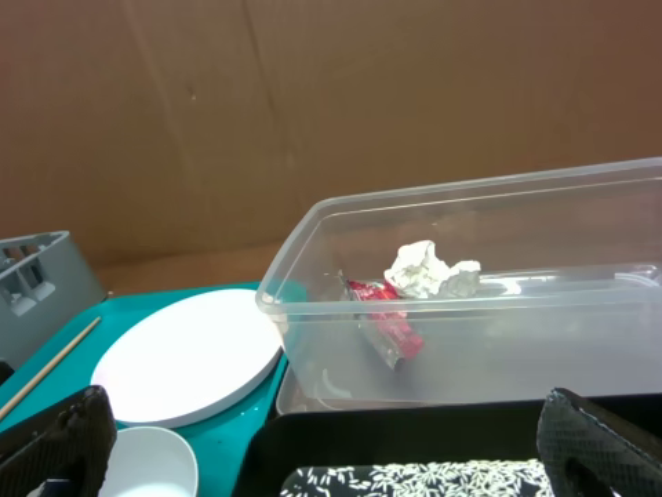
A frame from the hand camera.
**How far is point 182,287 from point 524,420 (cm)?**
45.9 cm

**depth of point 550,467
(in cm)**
9.2 cm

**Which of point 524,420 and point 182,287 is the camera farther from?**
point 182,287

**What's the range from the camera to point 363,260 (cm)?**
45.7 cm

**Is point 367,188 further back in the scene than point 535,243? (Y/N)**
Y

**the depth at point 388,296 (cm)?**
40.2 cm

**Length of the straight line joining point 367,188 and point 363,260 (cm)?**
18.1 cm

